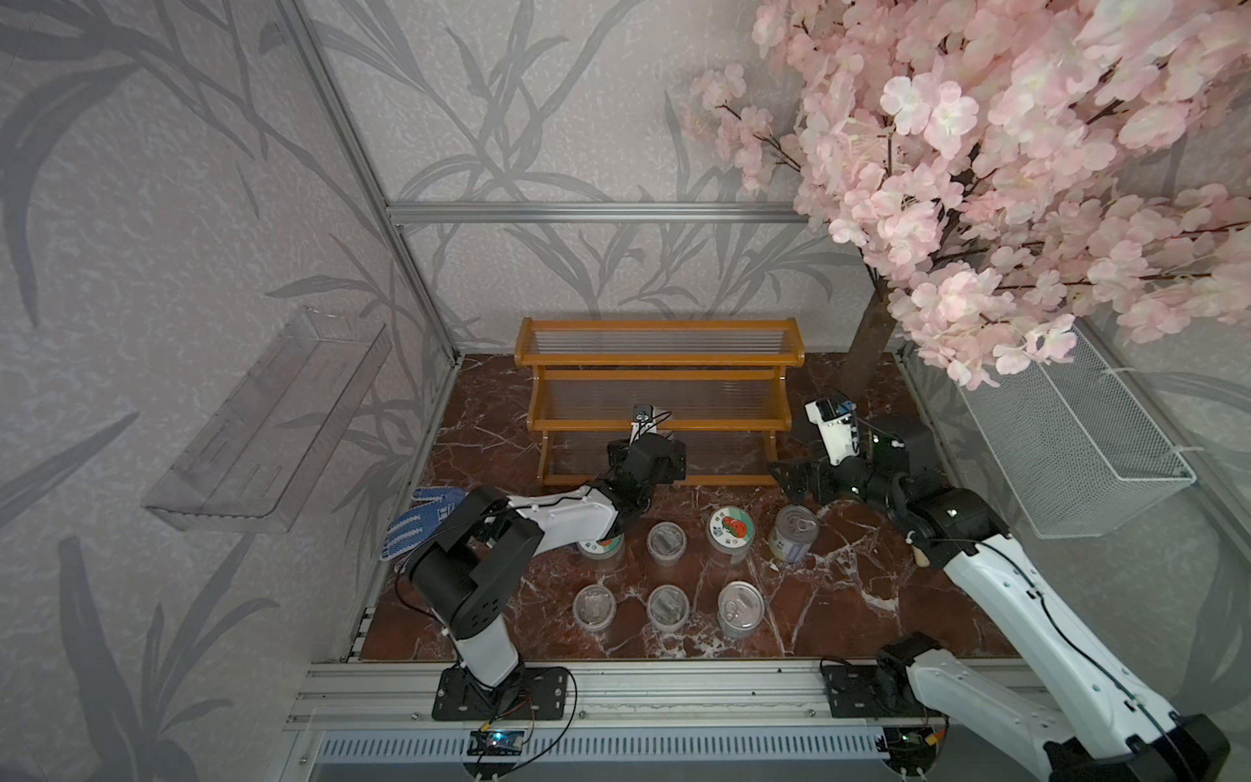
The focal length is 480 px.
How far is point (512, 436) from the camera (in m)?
1.07
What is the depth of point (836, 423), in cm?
64.5
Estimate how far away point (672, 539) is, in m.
0.86
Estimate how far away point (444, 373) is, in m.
1.26
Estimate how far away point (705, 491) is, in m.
0.98
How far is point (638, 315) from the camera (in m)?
1.19
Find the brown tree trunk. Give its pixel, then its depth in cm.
(859, 371), 91.5 cm
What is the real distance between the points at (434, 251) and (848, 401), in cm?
90.2
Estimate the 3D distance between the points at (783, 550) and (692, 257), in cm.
64.1
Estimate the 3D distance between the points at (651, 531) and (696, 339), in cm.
52.2
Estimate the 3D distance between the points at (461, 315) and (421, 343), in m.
0.12
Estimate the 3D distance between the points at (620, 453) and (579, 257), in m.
0.48
